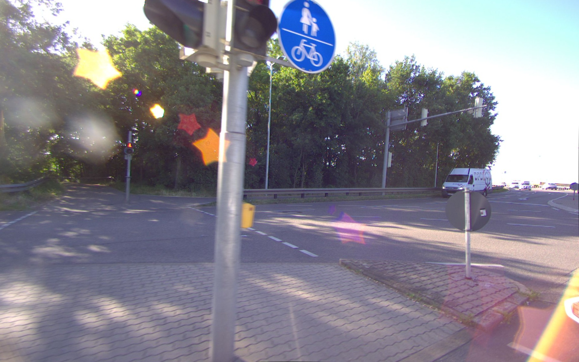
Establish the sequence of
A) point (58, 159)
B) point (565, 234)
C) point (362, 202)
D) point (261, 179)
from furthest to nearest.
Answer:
point (58, 159), point (261, 179), point (362, 202), point (565, 234)

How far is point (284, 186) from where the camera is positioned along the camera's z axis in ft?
59.3

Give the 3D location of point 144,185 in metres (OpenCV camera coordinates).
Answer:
(-9.62, 0.13, 19.37)

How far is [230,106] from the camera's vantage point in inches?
88.9

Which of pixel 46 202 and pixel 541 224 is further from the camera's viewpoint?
pixel 46 202

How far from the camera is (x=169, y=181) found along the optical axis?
788 inches

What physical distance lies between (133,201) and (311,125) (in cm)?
1252

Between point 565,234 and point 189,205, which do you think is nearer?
point 565,234

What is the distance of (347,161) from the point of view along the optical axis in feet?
100.0

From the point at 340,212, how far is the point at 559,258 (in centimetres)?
679

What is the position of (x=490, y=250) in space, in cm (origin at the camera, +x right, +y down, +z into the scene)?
(430, 140, 641)

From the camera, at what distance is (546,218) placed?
39.3 feet

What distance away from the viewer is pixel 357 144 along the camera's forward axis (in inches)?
948

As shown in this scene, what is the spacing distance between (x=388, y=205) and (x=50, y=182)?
19.9 metres

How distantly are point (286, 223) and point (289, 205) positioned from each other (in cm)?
553

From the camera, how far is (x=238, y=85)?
225cm

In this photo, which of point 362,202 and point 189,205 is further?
point 362,202

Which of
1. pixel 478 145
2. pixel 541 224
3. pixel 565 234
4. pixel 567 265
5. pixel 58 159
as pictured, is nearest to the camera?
pixel 567 265

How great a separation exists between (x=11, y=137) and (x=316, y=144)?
664 inches

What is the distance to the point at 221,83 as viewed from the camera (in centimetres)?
222

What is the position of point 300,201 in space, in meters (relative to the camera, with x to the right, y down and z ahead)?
(0.49, 1.01, 16.69)

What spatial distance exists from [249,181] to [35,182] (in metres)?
11.9

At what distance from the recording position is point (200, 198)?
651 inches
